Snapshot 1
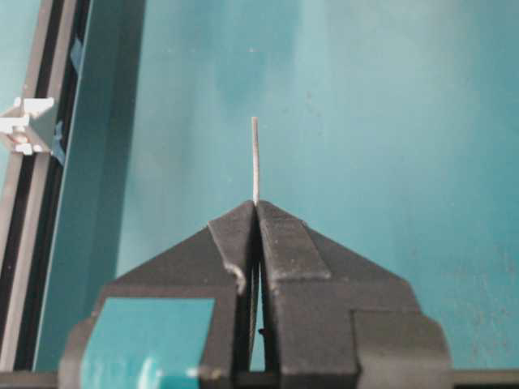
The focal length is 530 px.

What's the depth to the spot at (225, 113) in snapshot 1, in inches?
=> Approximately 11.9 inches.
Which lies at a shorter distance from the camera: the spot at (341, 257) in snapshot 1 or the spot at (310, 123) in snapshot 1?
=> The spot at (341, 257) in snapshot 1, I think.
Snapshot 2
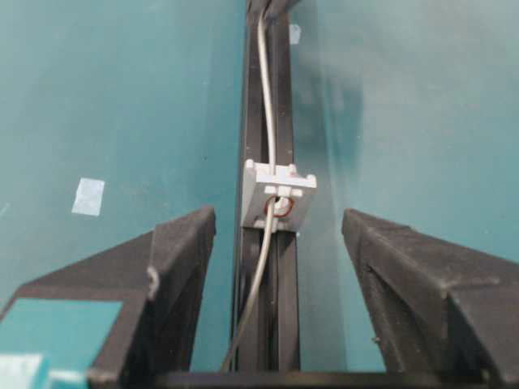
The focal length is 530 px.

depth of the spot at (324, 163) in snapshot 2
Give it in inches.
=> 10.1 inches from the camera.
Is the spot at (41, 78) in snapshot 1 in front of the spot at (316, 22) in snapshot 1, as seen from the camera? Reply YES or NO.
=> YES
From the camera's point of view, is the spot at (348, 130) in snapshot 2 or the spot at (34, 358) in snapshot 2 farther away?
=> the spot at (348, 130) in snapshot 2
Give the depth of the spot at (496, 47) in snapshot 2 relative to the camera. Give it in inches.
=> 13.4 inches from the camera.
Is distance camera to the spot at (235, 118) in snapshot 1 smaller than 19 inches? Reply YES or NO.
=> YES
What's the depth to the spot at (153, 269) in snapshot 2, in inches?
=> The camera is 3.7 inches from the spot at (153, 269) in snapshot 2.
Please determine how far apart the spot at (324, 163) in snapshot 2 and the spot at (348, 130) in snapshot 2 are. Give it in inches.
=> I'd say 1.1 inches.
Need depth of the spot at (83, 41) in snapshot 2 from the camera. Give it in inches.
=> Roughly 10.9 inches.
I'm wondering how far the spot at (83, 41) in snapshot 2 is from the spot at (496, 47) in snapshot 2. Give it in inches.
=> Looks like 10.0 inches.
